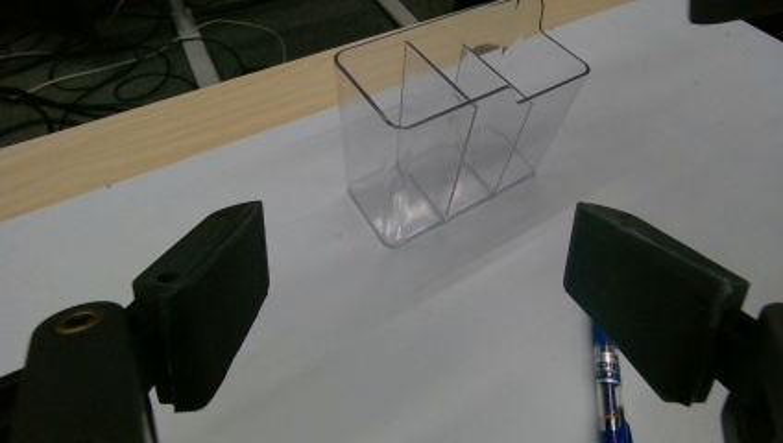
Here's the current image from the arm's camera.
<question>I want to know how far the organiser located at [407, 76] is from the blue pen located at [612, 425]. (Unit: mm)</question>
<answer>207 millimeters or so.</answer>
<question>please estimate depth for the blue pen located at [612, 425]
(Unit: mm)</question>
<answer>196 millimeters.</answer>
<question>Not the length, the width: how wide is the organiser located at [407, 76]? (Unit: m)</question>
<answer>Looks like 0.141 meters.</answer>
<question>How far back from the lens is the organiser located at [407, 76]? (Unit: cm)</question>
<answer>Roughly 21.9 centimeters from the viewpoint.</answer>
